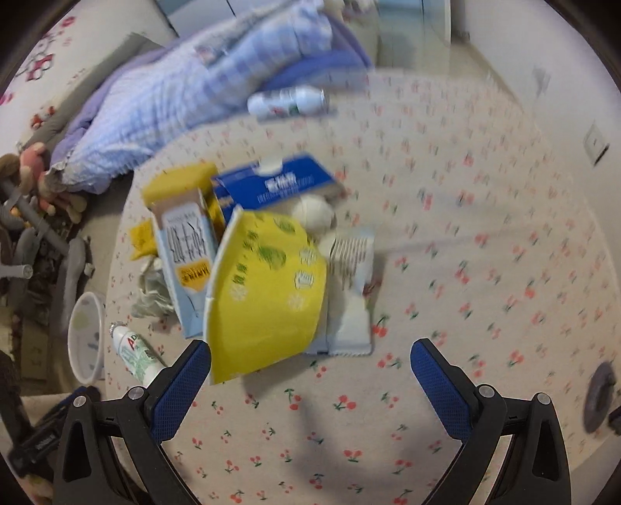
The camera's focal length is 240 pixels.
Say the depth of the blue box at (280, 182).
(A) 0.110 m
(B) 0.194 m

B

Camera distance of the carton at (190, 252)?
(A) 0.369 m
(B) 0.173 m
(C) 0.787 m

B

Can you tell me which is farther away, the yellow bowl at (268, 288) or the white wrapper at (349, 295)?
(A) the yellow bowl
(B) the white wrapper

B

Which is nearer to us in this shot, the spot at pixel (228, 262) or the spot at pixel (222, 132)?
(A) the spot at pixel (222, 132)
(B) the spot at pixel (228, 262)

B

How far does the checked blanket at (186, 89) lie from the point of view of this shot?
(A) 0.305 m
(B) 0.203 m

A

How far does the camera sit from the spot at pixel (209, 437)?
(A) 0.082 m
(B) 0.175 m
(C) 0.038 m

B

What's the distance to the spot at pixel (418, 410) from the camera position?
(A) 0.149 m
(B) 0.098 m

A

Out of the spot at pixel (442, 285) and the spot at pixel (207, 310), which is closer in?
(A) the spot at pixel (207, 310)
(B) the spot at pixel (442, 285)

A

